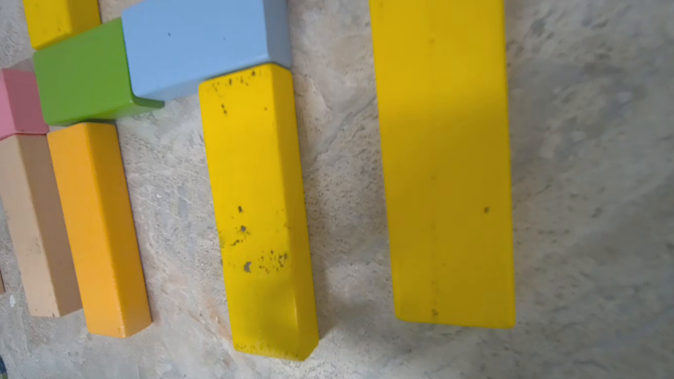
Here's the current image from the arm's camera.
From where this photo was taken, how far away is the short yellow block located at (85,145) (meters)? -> The short yellow block located at (85,145) sits about 0.141m away.
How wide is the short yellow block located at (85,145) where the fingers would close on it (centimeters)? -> I'd put it at 3.2cm.
